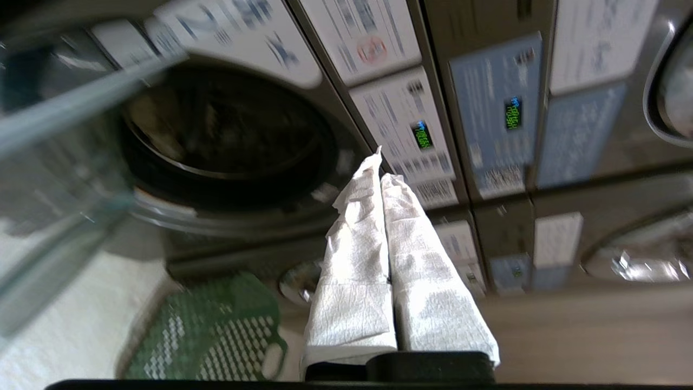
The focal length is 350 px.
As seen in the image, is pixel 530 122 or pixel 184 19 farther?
pixel 530 122

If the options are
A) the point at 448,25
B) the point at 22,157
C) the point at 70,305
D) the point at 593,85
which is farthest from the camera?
the point at 70,305

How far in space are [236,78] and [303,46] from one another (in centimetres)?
11.3

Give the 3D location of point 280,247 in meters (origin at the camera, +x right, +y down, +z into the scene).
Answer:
(-0.179, 0.135, 0.988)

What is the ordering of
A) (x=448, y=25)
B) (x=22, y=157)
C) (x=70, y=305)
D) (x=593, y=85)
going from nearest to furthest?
(x=448, y=25)
(x=593, y=85)
(x=22, y=157)
(x=70, y=305)

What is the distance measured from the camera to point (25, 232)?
0.845 metres

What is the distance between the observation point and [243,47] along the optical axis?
0.445 metres

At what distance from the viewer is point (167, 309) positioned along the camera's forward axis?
1097 millimetres

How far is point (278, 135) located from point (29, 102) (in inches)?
14.00

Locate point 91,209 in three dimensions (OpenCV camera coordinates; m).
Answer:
(-0.542, 0.024, 0.769)

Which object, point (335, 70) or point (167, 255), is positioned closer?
point (335, 70)

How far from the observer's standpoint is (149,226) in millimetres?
877

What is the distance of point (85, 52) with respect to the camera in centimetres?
45.3

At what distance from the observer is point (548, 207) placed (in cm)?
71.6

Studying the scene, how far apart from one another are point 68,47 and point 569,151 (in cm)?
73.4

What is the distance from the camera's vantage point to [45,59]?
18.21 inches

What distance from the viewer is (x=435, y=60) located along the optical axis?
45.3 cm

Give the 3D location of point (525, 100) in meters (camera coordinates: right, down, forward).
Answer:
(0.252, -0.137, 0.505)

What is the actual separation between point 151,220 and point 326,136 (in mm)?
488

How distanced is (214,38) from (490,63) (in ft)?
1.123

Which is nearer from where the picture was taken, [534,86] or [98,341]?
[534,86]

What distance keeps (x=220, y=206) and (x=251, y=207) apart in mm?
70

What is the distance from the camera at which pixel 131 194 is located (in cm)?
75.8
